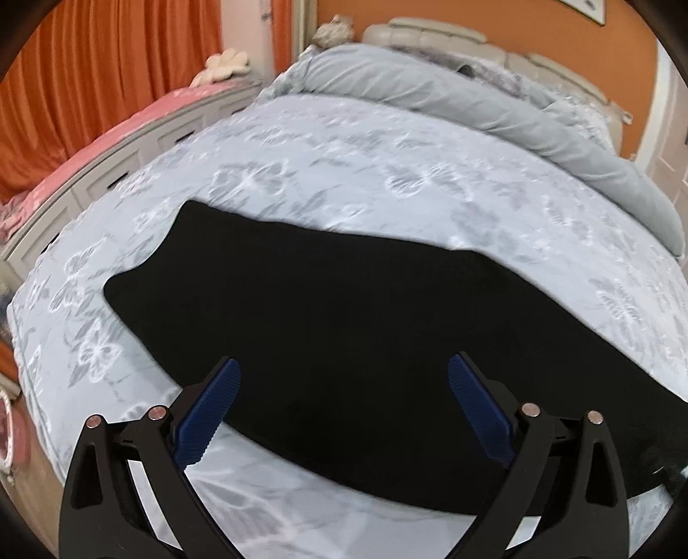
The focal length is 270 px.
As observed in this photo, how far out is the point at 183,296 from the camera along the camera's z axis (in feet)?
0.664

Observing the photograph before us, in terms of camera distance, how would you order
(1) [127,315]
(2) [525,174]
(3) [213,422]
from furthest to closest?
(2) [525,174]
(1) [127,315]
(3) [213,422]

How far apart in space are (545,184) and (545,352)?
47.5cm

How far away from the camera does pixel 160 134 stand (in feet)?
3.336

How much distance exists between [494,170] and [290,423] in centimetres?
54.9

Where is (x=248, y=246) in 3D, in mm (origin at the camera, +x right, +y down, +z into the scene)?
(-86, -30, 231)

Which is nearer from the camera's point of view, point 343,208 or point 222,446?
point 222,446

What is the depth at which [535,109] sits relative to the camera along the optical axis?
0.565m

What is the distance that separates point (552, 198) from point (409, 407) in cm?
52.5

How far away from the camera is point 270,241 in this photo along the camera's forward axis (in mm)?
233

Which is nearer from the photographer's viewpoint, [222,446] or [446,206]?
[222,446]

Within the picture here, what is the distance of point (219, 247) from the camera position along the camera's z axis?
231 millimetres

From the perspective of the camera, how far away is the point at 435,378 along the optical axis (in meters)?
0.173

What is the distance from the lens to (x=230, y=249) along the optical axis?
0.229 metres

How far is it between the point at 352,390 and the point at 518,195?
43.6 centimetres

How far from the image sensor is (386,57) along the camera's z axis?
0.725 metres

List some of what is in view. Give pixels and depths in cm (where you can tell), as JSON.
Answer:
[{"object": "grey butterfly-print cover", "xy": [366, 172], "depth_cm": 38.2}, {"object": "pink-topped bench", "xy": [108, 142]}, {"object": "rolled grey duvet", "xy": [495, 112], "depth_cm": 59.0}, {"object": "padded headboard", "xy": [473, 43]}]

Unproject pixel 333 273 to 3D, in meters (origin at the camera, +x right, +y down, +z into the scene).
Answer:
(-0.007, -0.005, 0.219)
